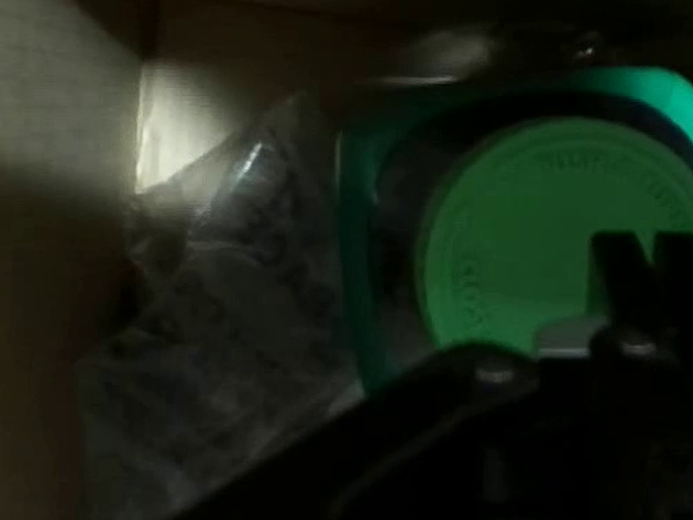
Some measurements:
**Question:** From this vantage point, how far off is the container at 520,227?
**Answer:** Its depth is about 18.2 cm.

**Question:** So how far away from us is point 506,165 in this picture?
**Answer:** Looks like 18.0 cm.

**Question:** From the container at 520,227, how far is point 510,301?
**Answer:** Estimated: 1.4 cm.

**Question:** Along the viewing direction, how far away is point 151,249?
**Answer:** 31.5 cm.

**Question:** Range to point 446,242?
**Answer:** Somewhere near 18.4 cm.

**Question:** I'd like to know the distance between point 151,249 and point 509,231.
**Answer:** They're about 15.9 cm apart.

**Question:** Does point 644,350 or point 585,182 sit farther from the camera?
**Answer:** That's point 585,182.

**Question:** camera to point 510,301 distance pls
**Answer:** Roughly 18.3 cm from the viewpoint.

